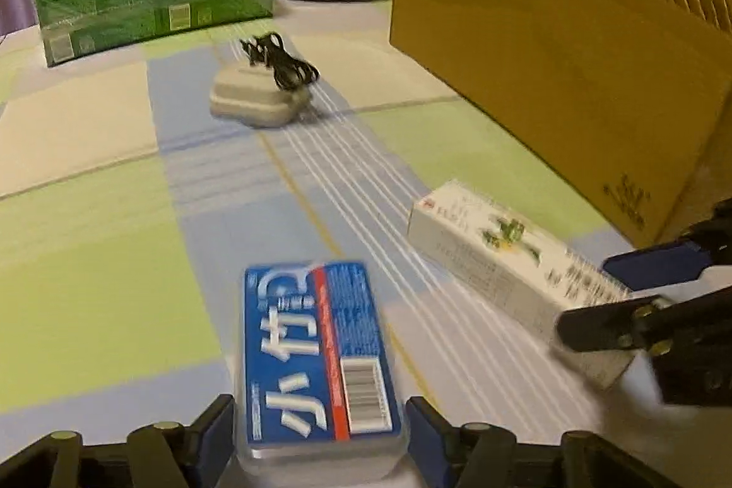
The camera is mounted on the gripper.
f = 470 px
Would you say the blue label is wider than 6 cm? Write 1 for yes and 0 for no. 0
Which sits closer to the camera, the blue label or the brown cardboard box at (626, 92), in this frame? The blue label.
